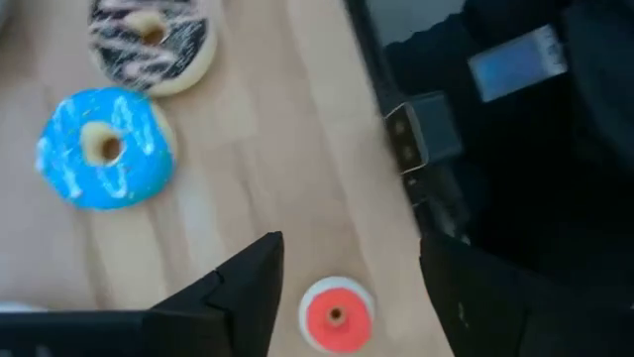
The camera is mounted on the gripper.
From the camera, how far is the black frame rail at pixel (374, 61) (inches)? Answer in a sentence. From where the picture was taken, the black frame rail at pixel (374, 61) is about 9.7 in away.
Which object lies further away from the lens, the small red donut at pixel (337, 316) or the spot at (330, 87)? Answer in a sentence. Of the small red donut at pixel (337, 316) and the spot at (330, 87), the more remote from the camera is the spot at (330, 87).
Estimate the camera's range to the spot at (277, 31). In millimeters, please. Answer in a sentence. In this image, the depth of the spot at (277, 31) is roughly 243 mm.
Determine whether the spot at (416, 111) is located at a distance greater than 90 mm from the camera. Yep
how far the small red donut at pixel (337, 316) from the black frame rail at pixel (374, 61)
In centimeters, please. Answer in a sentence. The real-world distance between the small red donut at pixel (337, 316) and the black frame rail at pixel (374, 61) is approximately 18.6 cm.
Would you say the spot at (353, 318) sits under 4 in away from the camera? Nope
